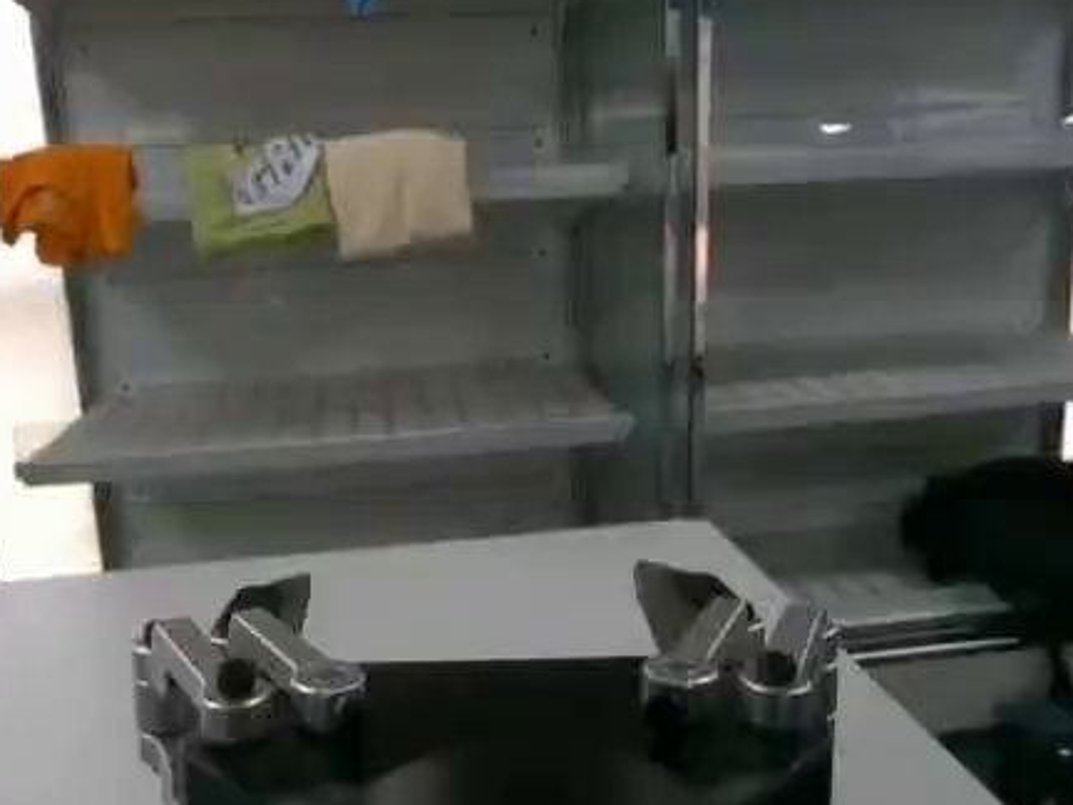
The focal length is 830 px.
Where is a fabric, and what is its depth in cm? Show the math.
Location: (65, 185)
Endpoints: (61, 146), (69, 268)
Size in pixels = sqrt((69 - 61)**2 + (268 - 146)**2) = 122 px
Actual size ~ 15.9 cm
Distance = focal length * actual size / size in pixels = 830 * 15.9 / 122 = 108.2 cm
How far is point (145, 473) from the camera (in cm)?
117.9
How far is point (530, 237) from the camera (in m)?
1.527
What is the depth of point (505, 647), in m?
0.529
